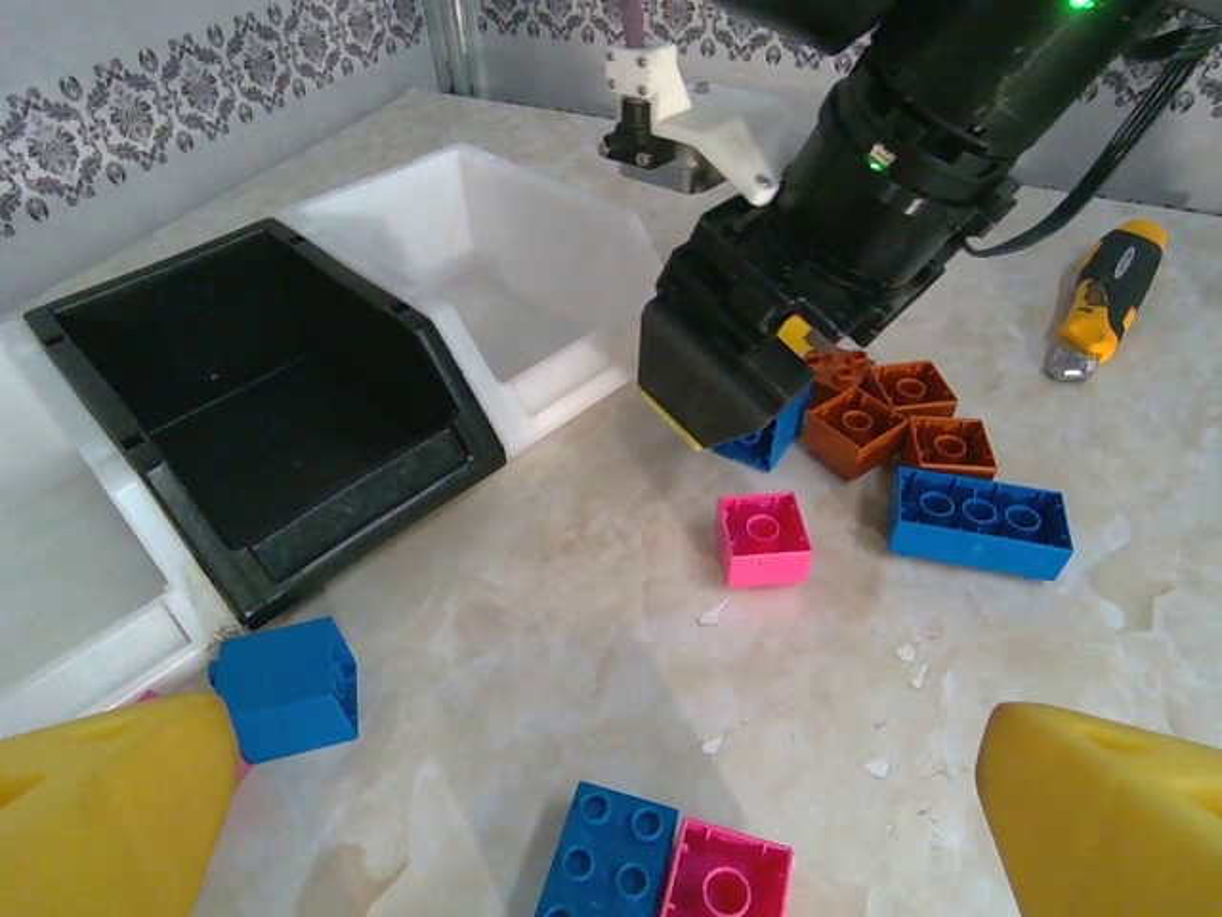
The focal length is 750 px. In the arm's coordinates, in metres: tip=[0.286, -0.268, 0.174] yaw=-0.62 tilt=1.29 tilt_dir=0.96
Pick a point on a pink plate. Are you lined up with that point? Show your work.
Pink plate: at (722, 883)
Where the gripper would land if it went straight down: below the image
Error right in the image: about 0.027 m
Error up in the image: about 0.029 m
Image right, in the arm's axes = (cos(yaw), sin(yaw)) = (cos(-0.62), sin(-0.62)) = (0.814, -0.581)
Image up, in the arm's axes = (-sin(yaw), cos(yaw)) = (0.581, 0.814)
Move = error right * image right + error up * image up = 0.027 * (0.814, -0.581) + 0.029 * (0.581, 0.814) = (0.039, 0.008) m
Target = tip + move = (0.286, -0.268) + (0.039, 0.008) = (0.325, -0.260) m
Distance to move = sqrt(0.039^2 + 0.008^2) = 0.040 m
Lined up (within 0.02 m)? 0.040 >= 0.02, so no
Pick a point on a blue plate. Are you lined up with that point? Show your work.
Blue plate: at (611, 864)
Where the gripper would land if it went straight down: below the image
Error right in the image: about -0.004 m
Error up in the image: about 0.034 m
Image right, in the arm's axes = (cos(yaw), sin(yaw)) = (cos(-0.62), sin(-0.62)) = (0.814, -0.581)
Image up, in the arm's axes = (-sin(yaw), cos(yaw)) = (0.581, 0.814)
Move = error right * image right + error up * image up = -0.004 * (0.814, -0.581) + 0.034 * (0.581, 0.814) = (0.016, 0.030) m
Target = tip + move = (0.286, -0.268) + (0.016, 0.030) = (0.302, -0.238) m
Distance to move = sqrt(0.016^2 + 0.030^2) = 0.034 m
Lined up (within 0.02 m)? 0.034 >= 0.02, so no
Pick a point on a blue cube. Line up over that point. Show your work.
Blue cube: at (287, 684)
Where the gripper would land if it went straight down: below the image
Error right in the image: about -0.108 m
Error up in the image: about 0.085 m
Image right, in the arm's axes = (cos(yaw), sin(yaw)) = (cos(-0.62), sin(-0.62)) = (0.814, -0.581)
Image up, in the arm's axes = (-sin(yaw), cos(yaw)) = (0.581, 0.814)
Move = error right * image right + error up * image up = -0.108 * (0.814, -0.581) + 0.085 * (0.581, 0.814) = (-0.039, 0.132) m
Target = tip + move = (0.286, -0.268) + (-0.039, 0.132) = (0.247, -0.136) m
Distance to move = sqrt((-0.039)^2 + 0.132^2) = 0.138 m
Lined up before moving (within 0.02 m)? 0.138 >= 0.02, so no
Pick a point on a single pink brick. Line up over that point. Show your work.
Single pink brick: at (764, 539)
Where the gripper would land if it went straight down: below the image
Error right in the image: about 0.057 m
Error up in the image: about 0.150 m
Image right, in the arm's axes = (cos(yaw), sin(yaw)) = (cos(-0.62), sin(-0.62)) = (0.814, -0.581)
Image up, in the arm's axes = (-sin(yaw), cos(yaw)) = (0.581, 0.814)
Move = error right * image right + error up * image up = 0.057 * (0.814, -0.581) + 0.150 * (0.581, 0.814) = (0.134, 0.089) m
Target = tip + move = (0.286, -0.268) + (0.134, 0.089) = (0.420, -0.179) m
Distance to move = sqrt(0.134^2 + 0.089^2) = 0.161 m
Lined up before moving (within 0.02 m)? 0.161 >= 0.02, so no
